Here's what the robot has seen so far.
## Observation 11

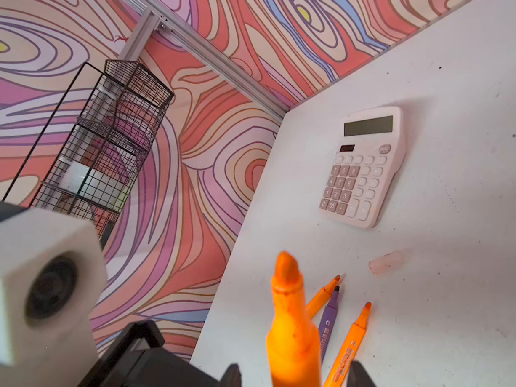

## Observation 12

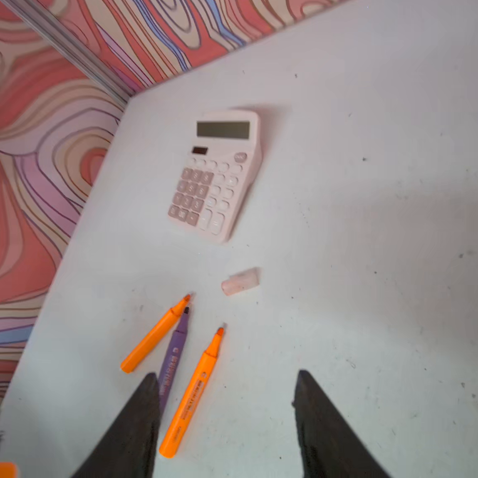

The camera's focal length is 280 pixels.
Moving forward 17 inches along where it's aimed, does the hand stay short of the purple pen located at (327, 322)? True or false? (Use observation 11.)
false

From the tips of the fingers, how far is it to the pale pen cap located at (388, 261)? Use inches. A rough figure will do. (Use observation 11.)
From the fingertips, the distance to the pale pen cap located at (388, 261) comes to 9 inches.

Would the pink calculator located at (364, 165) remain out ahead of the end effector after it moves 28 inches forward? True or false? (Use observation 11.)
false

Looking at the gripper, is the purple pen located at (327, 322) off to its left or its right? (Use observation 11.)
Measured against the claw, the purple pen located at (327, 322) lies right.

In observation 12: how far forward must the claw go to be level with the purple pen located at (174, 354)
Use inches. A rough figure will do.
Along where the gripper points, the separation between its tips and the purple pen located at (174, 354) is 6 inches.

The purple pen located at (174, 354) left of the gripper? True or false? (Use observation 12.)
true

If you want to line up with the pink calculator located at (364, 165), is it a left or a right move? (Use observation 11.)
The pink calculator located at (364, 165) lies to the gripper's right.

